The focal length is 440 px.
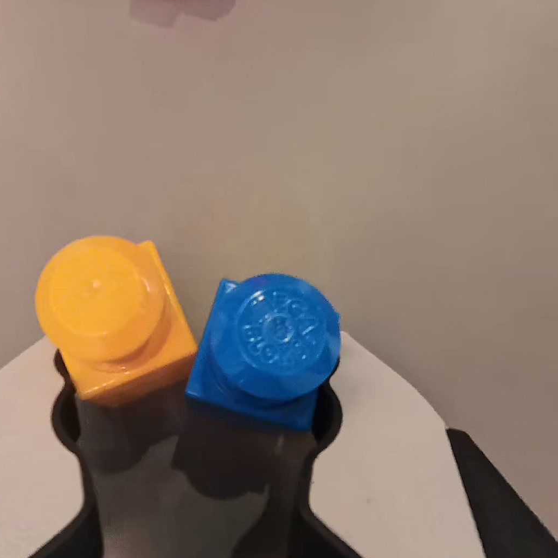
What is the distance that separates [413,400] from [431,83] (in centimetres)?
14.3

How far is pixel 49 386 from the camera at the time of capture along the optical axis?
0.088 m

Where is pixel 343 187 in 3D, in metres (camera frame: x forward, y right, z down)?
(0.178, 0.021, -0.030)

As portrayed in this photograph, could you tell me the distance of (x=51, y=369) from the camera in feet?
0.312

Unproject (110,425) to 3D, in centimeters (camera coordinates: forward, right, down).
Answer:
(13.1, -5.6, 4.9)

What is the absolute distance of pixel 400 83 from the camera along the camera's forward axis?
0.198m

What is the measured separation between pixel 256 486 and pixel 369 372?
5.8 cm

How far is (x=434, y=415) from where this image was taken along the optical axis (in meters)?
0.095

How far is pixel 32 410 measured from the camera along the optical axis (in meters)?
0.081

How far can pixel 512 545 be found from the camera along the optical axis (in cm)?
6.7

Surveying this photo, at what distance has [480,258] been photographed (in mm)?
175

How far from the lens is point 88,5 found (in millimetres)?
190

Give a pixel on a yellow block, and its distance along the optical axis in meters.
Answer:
[109, 311], 0.083 meters

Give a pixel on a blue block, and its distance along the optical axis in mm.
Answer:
(272,345), 86 mm
